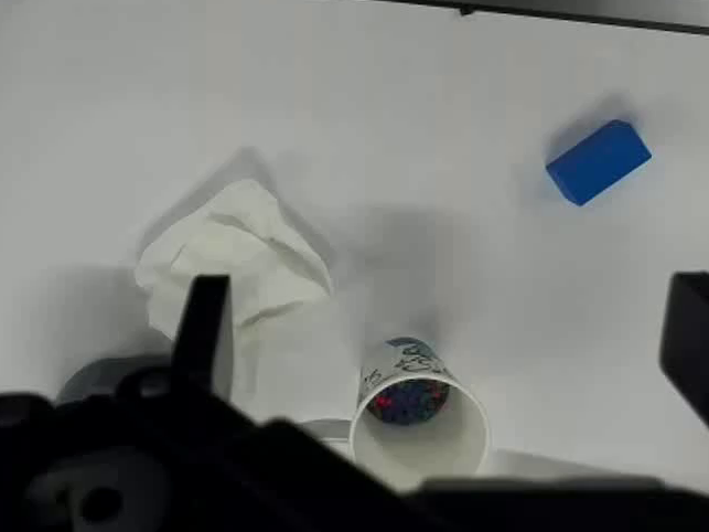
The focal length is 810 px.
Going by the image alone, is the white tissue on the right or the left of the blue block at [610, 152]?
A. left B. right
A. left

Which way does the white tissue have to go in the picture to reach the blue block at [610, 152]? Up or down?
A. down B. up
B. up

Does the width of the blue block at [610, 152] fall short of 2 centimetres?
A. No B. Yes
A. No

